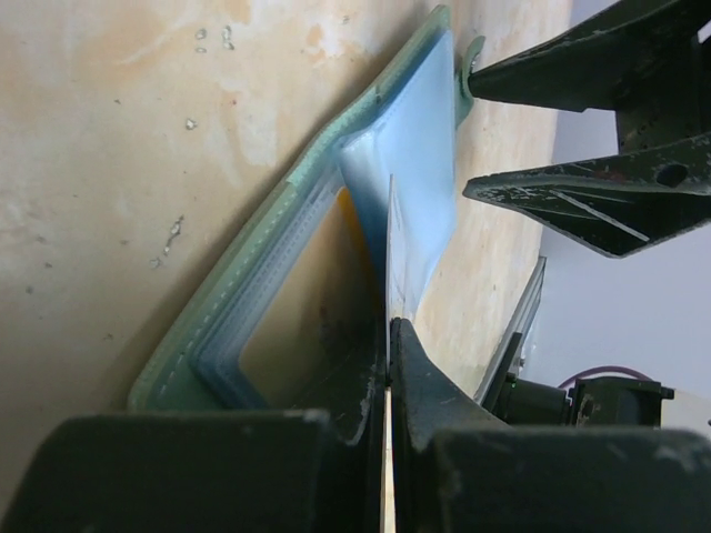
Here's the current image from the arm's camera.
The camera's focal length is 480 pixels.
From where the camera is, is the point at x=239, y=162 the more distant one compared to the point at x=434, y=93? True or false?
false
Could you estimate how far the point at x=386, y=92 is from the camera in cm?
14.1 cm
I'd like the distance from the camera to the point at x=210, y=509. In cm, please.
3.0 cm
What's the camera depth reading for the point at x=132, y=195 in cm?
8.2 cm
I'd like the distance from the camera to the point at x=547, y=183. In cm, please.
18.3 cm
